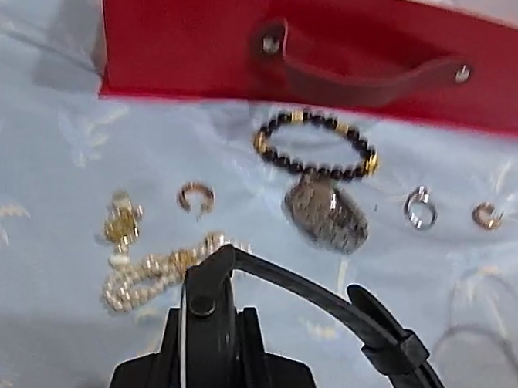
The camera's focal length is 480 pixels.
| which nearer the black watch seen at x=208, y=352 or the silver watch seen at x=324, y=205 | the black watch |
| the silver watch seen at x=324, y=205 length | 4.8 cm |
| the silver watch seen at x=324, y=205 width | 3.0 cm |
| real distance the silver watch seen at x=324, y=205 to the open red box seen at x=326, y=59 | 9.1 cm |
